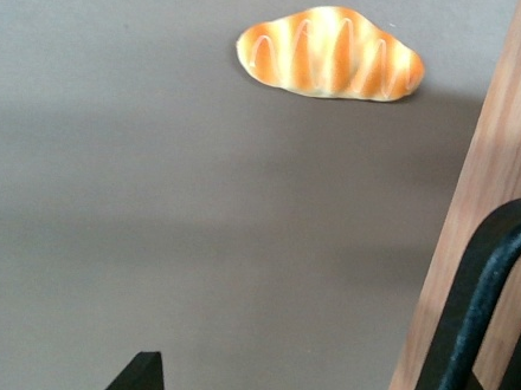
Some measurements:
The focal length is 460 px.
What distance is the striped orange bread roll at pixel x=321, y=51 from the robot's fingertips?
1. 10.3 cm
2. 20.4 cm

2

